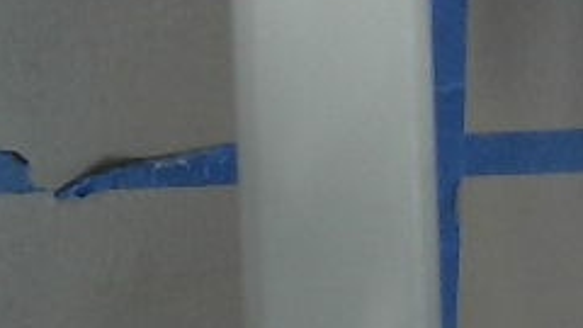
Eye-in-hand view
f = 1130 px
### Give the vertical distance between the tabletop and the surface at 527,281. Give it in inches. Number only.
0

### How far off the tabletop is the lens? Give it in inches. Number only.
8

